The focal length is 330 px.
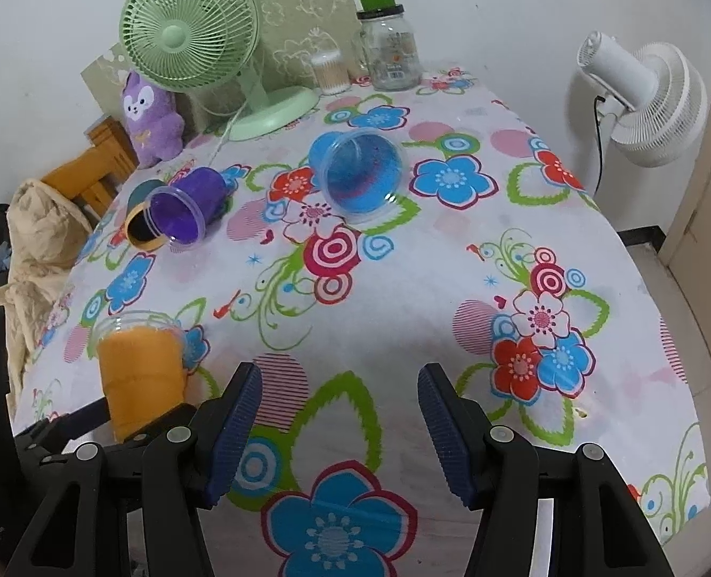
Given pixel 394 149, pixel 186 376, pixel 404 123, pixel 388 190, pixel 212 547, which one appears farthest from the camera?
pixel 404 123

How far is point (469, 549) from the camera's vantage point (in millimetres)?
119

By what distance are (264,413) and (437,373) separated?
13.1cm

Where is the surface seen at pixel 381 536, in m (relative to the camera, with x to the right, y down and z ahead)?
(0.015, 0.129, 0.134)

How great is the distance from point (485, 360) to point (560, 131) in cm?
74.8

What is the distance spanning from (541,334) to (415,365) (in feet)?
0.271

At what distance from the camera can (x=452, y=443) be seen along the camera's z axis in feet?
0.266

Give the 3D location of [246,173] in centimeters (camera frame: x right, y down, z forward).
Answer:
(-14.2, -15.2, 39.5)

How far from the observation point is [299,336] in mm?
224

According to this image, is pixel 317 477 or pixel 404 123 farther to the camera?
pixel 404 123

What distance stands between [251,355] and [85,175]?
0.784m

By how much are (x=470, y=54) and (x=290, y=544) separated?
75.7 cm

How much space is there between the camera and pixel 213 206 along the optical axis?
12.75 inches

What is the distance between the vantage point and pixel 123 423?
0.154 meters

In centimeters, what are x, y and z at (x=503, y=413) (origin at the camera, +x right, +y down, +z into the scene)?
(8.3, 6.9, 16.0)

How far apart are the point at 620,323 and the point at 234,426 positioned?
0.745 feet

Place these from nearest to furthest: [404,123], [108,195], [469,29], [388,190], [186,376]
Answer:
[186,376] → [388,190] → [404,123] → [469,29] → [108,195]

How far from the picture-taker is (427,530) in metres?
0.131

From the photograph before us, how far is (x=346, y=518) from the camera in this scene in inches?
5.69

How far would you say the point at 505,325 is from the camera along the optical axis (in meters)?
0.189

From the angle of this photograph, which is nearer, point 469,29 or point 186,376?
point 186,376

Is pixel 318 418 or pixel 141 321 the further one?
pixel 141 321

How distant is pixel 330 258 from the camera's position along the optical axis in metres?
0.261
